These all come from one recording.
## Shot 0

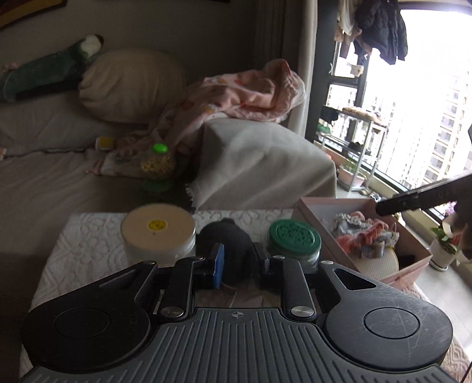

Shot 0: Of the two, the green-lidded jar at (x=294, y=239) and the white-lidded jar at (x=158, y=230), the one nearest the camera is the white-lidded jar.
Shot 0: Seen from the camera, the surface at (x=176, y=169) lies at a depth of 521 millimeters.
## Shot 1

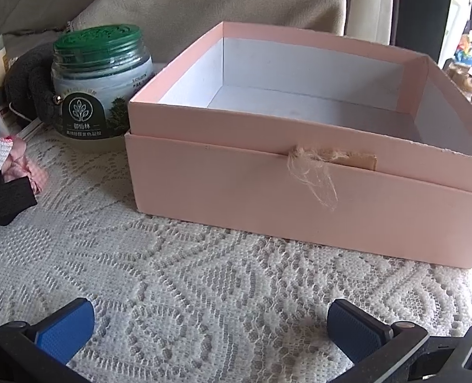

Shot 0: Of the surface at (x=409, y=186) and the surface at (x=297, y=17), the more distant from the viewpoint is the surface at (x=409, y=186).
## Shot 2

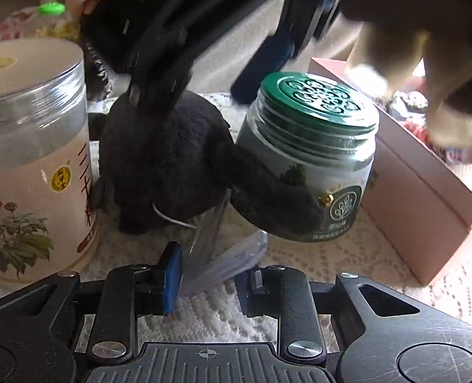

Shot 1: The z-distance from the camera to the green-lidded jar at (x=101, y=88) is 214 millimeters.
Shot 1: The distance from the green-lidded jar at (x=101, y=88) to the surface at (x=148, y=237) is 106 millimeters.
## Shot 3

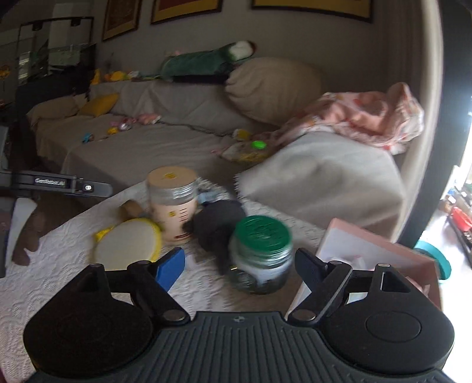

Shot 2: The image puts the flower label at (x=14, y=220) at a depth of 107 millimeters.
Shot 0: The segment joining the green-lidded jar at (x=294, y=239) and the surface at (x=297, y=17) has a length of 771 millimeters.
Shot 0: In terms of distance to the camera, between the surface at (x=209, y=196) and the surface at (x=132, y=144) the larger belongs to the surface at (x=132, y=144).
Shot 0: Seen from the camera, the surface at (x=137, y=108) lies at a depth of 764 millimeters.
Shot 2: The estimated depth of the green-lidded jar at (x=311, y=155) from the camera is 154 millimeters.
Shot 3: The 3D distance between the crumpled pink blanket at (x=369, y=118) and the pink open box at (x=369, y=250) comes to 353 millimeters.
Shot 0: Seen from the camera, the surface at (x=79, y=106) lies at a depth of 698 millimeters.
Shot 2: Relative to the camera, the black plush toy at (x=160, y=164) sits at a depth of 148 millimeters.
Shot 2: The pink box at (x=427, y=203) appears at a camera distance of 180 millimeters.
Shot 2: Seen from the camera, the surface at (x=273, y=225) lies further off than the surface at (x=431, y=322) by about 101 millimeters.
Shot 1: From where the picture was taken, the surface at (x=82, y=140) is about 230 millimeters away.
